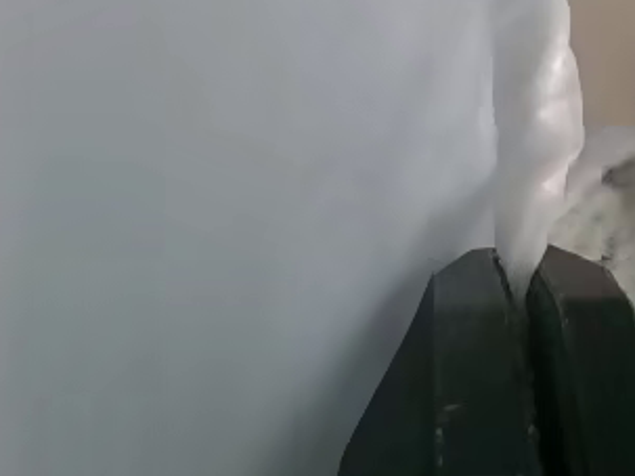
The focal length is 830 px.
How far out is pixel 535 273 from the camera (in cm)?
8.2

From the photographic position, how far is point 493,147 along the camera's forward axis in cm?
10.1

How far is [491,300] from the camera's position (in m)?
0.076

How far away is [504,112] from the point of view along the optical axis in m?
0.102

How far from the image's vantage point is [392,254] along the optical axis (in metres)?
0.100

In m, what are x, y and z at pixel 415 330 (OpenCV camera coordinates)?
(0.009, 0.009, 0.076)

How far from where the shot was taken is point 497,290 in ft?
0.253

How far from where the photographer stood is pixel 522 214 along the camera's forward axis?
9.1cm

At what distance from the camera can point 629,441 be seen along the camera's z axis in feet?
0.198

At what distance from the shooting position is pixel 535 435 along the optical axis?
6.2 centimetres
